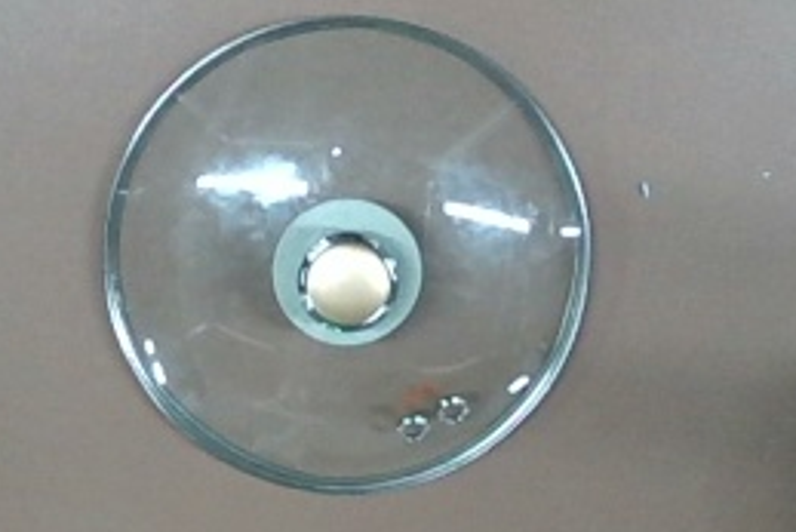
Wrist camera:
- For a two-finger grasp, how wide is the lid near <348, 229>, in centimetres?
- Maybe 24.0 cm.
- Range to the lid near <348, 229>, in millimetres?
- I'd say 548 mm.
